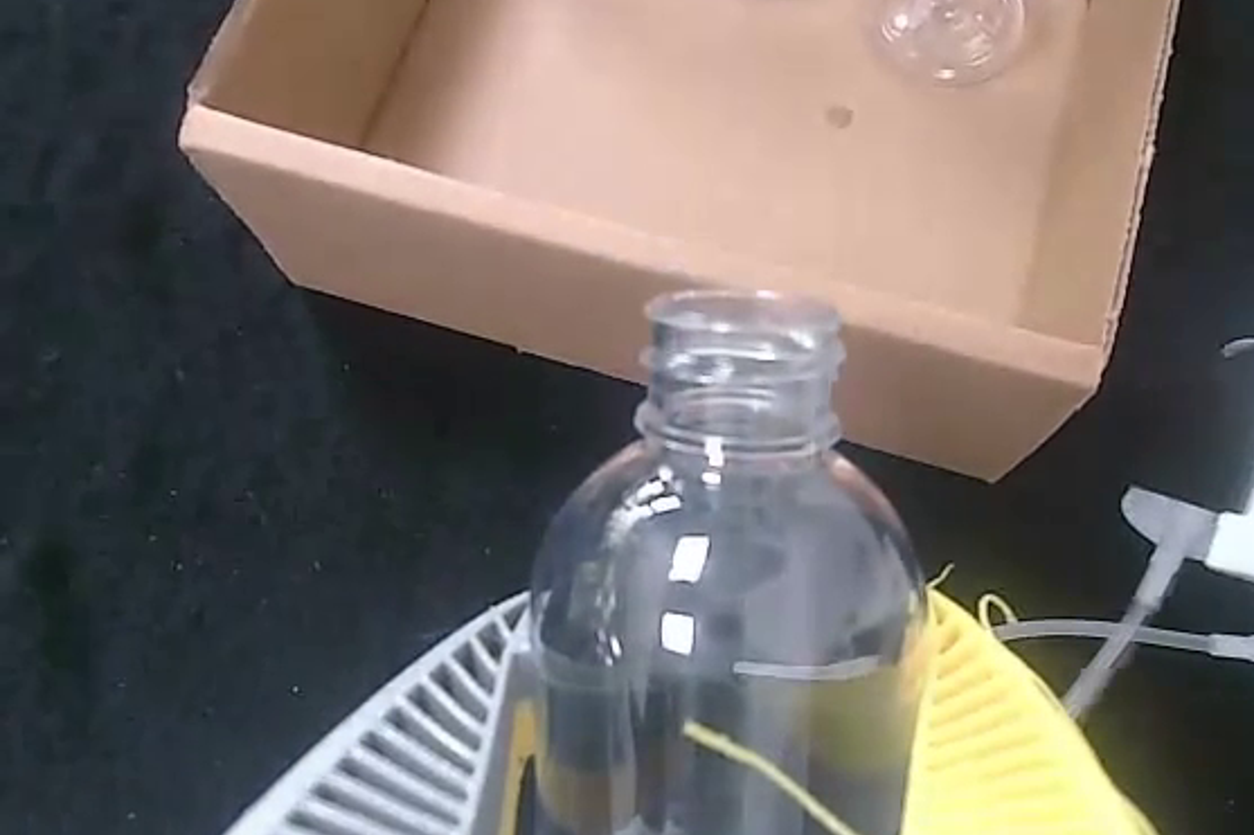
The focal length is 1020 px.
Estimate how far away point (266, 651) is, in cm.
20.5
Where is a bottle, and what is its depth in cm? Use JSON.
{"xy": [728, 579], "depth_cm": 10.0}
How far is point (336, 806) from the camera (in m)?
0.09
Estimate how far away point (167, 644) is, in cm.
20.5
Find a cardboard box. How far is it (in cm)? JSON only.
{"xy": [503, 145], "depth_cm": 24.0}
